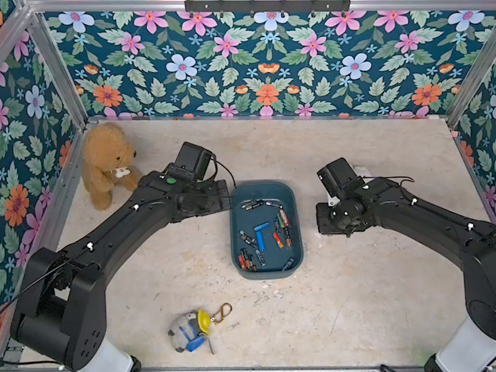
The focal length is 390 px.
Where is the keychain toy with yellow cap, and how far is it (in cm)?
(189, 332), 78.7 cm
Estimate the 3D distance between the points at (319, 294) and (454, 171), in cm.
55.5
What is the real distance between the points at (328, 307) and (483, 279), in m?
0.456
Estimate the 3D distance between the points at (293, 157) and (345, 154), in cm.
15.6
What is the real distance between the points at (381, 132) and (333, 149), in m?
0.171
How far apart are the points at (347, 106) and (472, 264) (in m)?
0.816
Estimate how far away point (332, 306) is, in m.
0.867
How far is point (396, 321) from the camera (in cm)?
84.5
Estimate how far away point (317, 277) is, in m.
0.907
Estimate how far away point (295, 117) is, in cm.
126.0
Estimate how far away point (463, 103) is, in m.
1.201
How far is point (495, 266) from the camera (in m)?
0.468
